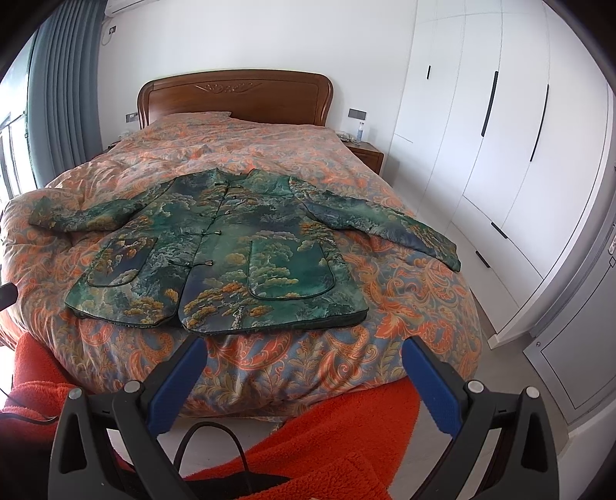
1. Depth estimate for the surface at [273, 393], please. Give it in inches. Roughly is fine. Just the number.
13
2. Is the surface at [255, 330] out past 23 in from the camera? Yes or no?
No.
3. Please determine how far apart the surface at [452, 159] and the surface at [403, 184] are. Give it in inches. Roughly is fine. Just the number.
29
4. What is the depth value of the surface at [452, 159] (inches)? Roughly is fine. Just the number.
60
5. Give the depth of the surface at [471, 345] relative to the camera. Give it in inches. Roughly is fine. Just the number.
16
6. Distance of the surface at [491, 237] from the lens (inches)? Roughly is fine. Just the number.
47
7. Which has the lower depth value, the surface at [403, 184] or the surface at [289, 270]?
surface at [289, 270]
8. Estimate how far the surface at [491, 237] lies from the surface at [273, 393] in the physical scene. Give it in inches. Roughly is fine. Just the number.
63
